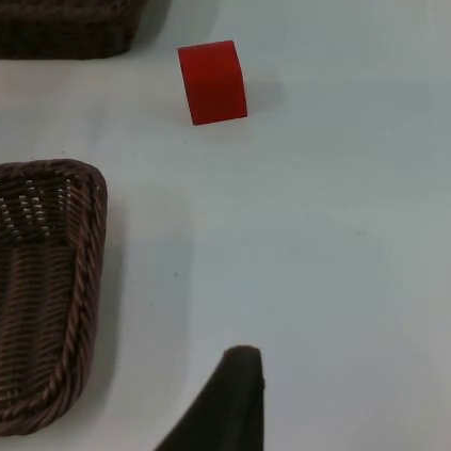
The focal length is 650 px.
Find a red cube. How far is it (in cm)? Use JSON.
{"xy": [210, 66], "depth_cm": 53.5}
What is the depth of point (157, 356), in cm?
42.5
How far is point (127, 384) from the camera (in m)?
0.414
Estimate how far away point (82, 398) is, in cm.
40.9
